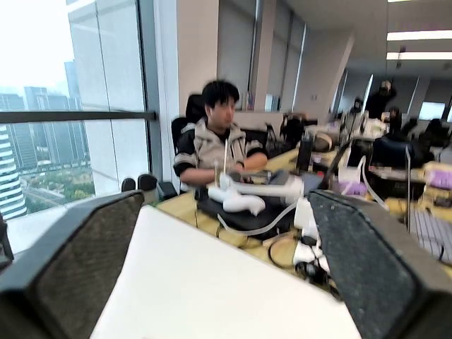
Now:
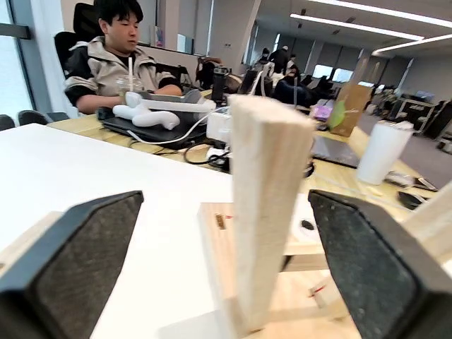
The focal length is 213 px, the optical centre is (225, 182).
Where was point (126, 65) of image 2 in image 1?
[222, 143]
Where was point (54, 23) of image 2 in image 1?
[173, 108]
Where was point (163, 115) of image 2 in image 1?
[250, 200]
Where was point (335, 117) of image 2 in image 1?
out of view
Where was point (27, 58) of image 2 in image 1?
[150, 134]
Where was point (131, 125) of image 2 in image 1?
[221, 209]
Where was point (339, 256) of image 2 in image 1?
on the gripper
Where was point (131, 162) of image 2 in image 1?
[218, 260]
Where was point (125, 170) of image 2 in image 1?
[212, 272]
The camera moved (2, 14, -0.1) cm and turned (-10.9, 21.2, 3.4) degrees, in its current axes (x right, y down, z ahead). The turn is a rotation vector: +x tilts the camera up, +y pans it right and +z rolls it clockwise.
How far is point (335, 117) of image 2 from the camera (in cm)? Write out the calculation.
In image 1: out of view, so can't triangulate
Estimated depth ≈ 117.9 cm
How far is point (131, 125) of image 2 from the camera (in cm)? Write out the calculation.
In image 1: (221, 209)
Lens distortion: small
Without the rotation = (221, 209) rotated by (10.9, -21.2, -3.4) degrees = (138, 171)
Parallax in y = 171 - 125 = 46 px
Pixels from centre = 171 - 182 = -11 px
Depth = (focal length * move down - pixels from centre * move ahead) / parallax = (213 * 14 - (-11) * (-0.1)) / 46 = (2982 - 1.1) / 46 = 2980.9 / 46 = 64.8 cm
